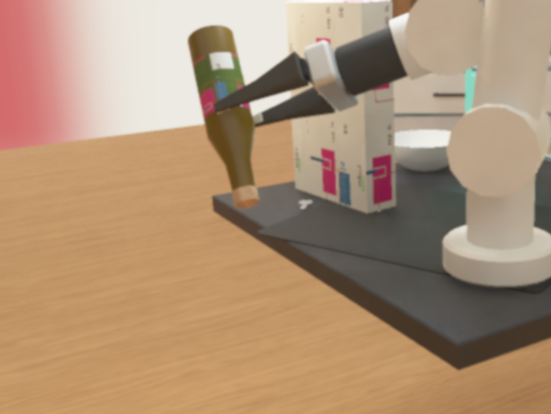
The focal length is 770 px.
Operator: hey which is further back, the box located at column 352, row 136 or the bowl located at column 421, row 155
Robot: the bowl
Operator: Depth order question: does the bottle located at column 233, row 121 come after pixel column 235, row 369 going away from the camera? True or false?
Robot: false
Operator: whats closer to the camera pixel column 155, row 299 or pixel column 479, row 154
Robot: pixel column 479, row 154
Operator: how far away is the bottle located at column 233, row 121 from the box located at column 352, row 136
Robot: approx. 0.22 meters
